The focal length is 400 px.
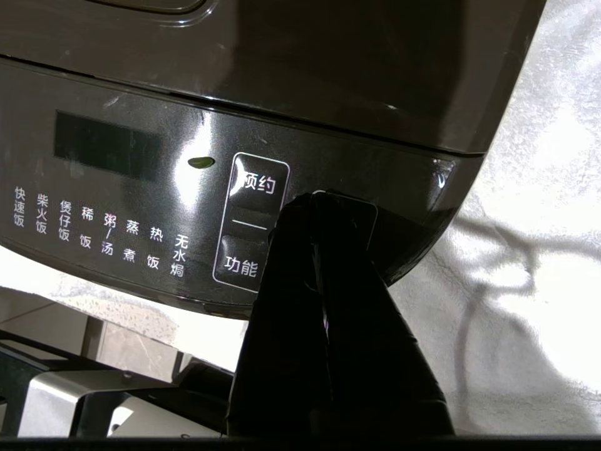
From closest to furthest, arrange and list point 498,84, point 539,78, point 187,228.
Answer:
point 498,84 < point 187,228 < point 539,78

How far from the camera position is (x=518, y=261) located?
0.971ft

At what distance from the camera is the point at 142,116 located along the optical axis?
12.8cm

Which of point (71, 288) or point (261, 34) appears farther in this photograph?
point (71, 288)

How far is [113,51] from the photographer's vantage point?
0.409 ft

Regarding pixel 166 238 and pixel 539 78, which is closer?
pixel 166 238

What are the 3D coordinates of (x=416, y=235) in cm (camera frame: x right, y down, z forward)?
(3.6, 0.3, 12.7)

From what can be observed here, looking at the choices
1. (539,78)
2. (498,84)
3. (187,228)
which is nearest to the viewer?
(498,84)

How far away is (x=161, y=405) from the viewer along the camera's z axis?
0.376 metres

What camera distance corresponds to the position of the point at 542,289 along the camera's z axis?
29.6cm

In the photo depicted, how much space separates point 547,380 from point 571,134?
0.577ft

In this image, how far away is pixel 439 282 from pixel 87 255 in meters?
0.245

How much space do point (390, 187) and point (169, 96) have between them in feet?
0.242

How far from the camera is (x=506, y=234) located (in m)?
0.295

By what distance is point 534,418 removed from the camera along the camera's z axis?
30.5cm

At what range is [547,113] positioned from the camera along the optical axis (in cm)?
28.2

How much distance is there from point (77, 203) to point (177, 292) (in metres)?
0.048

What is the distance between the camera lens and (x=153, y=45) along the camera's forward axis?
12.2 centimetres

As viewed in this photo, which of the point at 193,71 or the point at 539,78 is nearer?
the point at 193,71

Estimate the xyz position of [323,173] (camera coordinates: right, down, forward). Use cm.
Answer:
(0.7, -1.6, 12.4)

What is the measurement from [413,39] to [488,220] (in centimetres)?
21.6

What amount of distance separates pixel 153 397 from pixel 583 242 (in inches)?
15.09

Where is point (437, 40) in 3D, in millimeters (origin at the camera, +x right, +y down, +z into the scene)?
(37, -50, 111)
